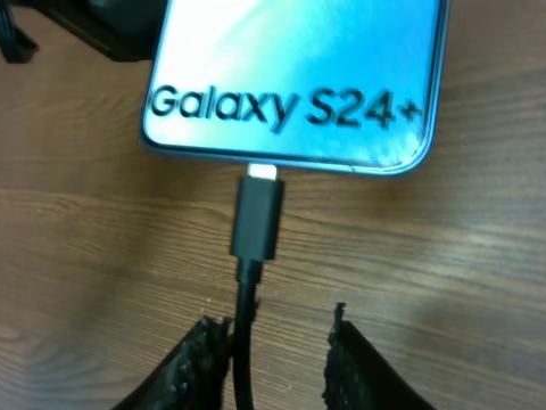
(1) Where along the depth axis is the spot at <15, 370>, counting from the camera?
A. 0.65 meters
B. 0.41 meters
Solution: B
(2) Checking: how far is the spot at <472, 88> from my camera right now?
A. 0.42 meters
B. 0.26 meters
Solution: B
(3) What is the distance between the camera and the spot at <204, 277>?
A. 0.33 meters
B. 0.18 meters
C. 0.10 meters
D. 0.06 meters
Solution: A
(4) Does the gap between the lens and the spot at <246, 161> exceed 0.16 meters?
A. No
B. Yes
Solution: A
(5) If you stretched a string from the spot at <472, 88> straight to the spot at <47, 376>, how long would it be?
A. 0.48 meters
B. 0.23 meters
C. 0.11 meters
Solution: A
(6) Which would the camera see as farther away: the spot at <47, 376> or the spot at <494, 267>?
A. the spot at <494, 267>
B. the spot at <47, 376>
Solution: B
